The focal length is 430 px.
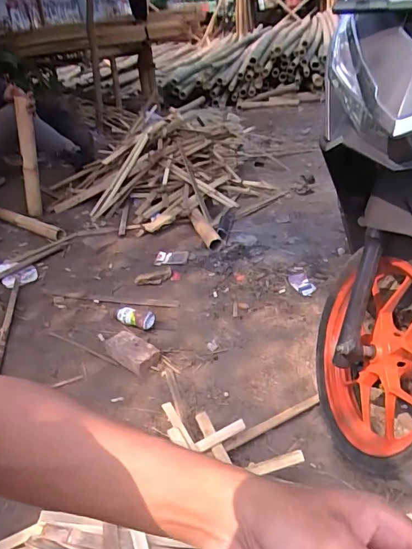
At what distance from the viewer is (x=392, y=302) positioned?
2.773 ft

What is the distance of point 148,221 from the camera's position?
2050 millimetres

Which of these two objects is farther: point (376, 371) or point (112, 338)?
point (112, 338)

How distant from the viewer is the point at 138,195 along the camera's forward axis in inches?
87.63

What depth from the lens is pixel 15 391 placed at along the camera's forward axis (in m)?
0.337

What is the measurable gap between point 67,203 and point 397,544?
92.53 inches

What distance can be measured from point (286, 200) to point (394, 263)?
1.354 m

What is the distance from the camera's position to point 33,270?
5.822 feet

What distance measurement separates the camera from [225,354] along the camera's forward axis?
1226 mm

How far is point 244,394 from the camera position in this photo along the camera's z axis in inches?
43.19

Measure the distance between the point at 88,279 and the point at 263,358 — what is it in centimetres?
82.9

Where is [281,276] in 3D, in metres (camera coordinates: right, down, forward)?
(0.265, 0.007, 1.500)

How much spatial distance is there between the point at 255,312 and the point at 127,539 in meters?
0.751

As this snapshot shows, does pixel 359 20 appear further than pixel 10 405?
Yes

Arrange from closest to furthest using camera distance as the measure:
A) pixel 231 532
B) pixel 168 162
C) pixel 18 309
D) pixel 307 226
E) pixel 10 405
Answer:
1. pixel 231 532
2. pixel 10 405
3. pixel 18 309
4. pixel 307 226
5. pixel 168 162

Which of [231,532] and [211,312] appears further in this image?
[211,312]

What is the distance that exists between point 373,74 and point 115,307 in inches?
42.66

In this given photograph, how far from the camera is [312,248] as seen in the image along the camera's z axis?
5.348ft

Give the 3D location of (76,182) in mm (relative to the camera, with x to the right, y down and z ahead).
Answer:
(-751, -534, 2510)

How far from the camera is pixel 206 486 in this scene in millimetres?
269

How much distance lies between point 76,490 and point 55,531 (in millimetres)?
633

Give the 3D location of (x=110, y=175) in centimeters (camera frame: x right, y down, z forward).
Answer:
(-53.0, -54.6, 239.0)

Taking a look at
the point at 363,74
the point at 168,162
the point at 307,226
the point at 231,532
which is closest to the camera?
the point at 231,532
